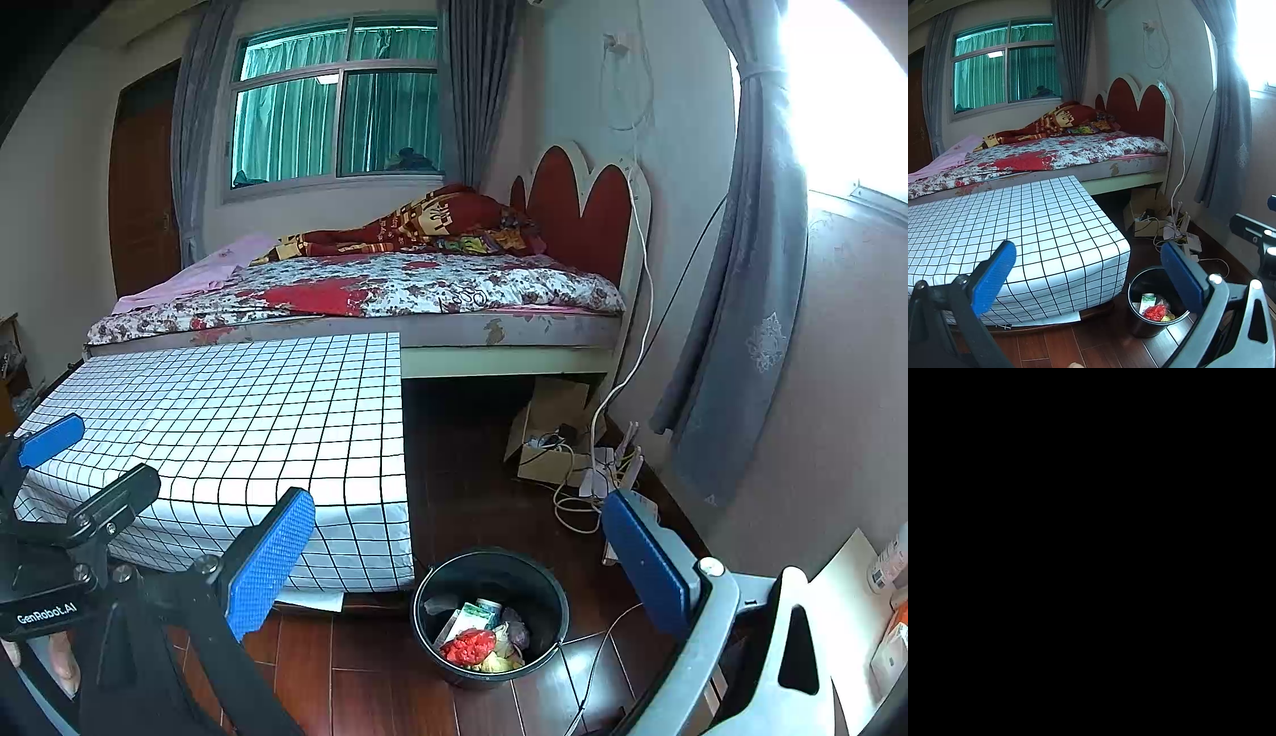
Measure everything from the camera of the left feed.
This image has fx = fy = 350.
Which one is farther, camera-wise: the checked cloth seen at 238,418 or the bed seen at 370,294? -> the bed
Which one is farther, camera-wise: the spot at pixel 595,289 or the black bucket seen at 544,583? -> the spot at pixel 595,289
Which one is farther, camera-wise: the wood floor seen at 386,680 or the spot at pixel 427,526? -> the spot at pixel 427,526
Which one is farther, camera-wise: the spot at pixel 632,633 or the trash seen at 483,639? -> the spot at pixel 632,633
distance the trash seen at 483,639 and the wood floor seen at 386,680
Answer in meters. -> 0.250 m
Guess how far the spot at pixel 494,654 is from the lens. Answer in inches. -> 18.4 in
